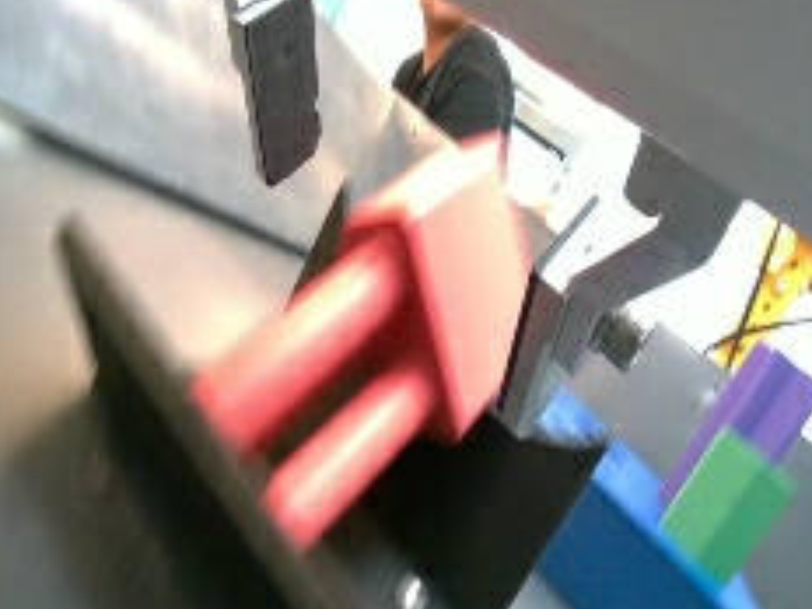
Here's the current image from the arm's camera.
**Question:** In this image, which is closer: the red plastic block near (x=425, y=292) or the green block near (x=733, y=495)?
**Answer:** The red plastic block.

